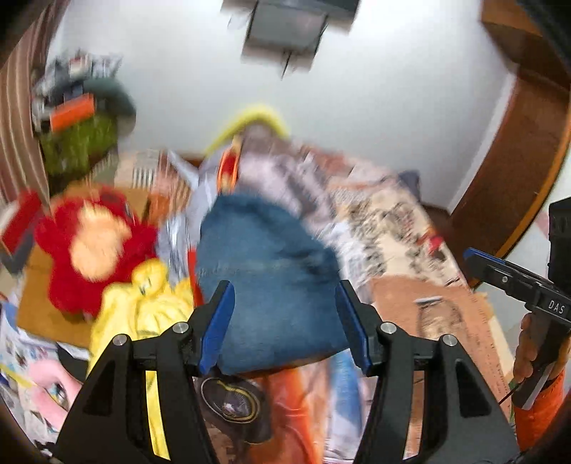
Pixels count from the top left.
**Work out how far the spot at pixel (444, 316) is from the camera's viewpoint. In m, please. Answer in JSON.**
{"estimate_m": 0.366}

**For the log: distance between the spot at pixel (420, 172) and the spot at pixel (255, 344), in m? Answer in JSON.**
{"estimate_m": 1.958}

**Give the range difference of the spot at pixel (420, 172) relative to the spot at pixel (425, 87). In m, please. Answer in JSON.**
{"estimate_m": 0.537}

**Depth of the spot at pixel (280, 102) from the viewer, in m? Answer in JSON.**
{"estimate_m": 1.170}

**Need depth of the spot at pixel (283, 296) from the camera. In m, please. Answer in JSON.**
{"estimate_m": 0.275}

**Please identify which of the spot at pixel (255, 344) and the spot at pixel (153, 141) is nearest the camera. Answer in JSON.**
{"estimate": "spot at pixel (255, 344)"}

